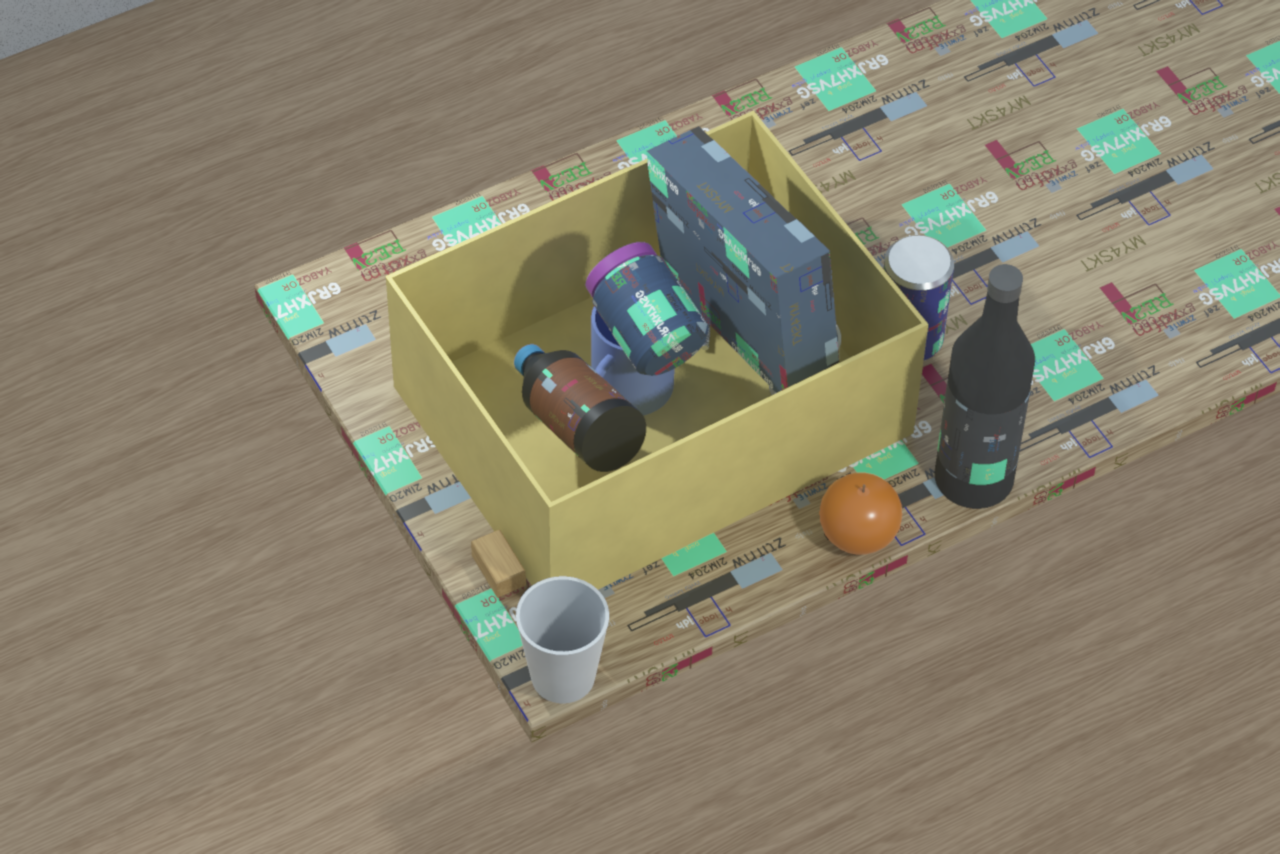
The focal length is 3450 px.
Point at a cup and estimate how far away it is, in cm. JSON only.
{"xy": [562, 636], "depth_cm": 312.0}
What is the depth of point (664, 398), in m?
3.291
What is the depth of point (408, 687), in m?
4.151
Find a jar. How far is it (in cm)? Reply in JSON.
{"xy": [646, 309], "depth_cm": 314.2}
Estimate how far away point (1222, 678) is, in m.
4.174
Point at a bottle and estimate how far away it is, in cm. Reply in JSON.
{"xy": [986, 400], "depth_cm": 310.0}
